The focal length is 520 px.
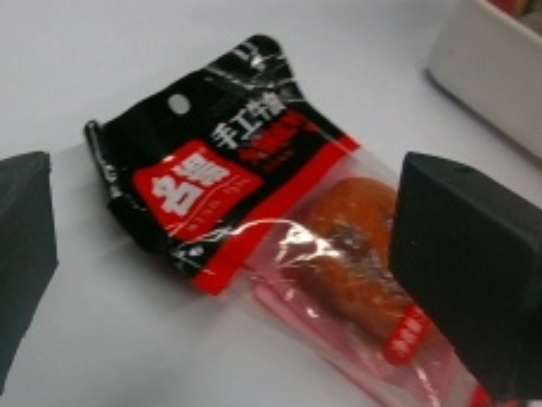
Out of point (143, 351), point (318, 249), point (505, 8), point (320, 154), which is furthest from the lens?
point (505, 8)

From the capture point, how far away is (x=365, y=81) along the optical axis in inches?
10.86

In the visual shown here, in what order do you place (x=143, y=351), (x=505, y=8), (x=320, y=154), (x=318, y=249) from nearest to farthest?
(x=143, y=351), (x=318, y=249), (x=320, y=154), (x=505, y=8)

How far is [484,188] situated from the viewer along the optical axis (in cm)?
9.4

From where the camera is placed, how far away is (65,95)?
0.191m

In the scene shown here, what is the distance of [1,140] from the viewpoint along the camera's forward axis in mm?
166

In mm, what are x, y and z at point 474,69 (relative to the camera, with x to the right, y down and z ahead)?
(99, -66, 272)

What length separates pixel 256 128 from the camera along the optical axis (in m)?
0.203

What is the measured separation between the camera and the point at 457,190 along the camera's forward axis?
9.2cm

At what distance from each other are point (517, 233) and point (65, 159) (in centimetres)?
14.2

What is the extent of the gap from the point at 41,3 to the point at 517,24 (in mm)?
215

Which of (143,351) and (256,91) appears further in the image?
(256,91)

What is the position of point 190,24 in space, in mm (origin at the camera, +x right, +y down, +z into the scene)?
(-41, -90, 255)

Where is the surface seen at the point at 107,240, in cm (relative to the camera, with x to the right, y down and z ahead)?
(-5.2, 1.2, 15.8)

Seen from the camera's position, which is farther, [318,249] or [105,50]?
[105,50]

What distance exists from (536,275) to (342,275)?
0.273 feet

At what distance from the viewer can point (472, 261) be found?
8.9 cm

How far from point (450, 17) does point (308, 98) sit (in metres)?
0.088

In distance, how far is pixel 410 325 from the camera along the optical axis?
154 mm

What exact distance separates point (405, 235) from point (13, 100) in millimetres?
150

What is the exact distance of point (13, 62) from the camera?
7.59 inches

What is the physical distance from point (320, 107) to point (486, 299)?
171mm

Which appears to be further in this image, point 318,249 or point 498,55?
point 498,55
